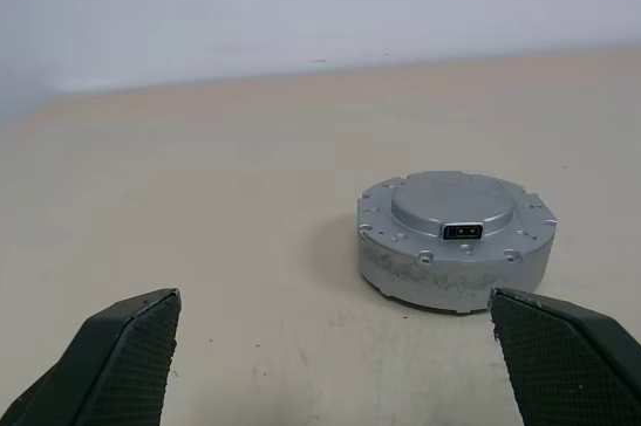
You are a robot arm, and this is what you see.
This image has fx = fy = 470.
Prompt: How broad is the motor housing in centimetres? Roughly is fine.
Response: Around 8 centimeters across.

Prompt: What's the distance to the motor housing from the camera position in centimetres? Roughly is fine.
Response: 18 centimeters.

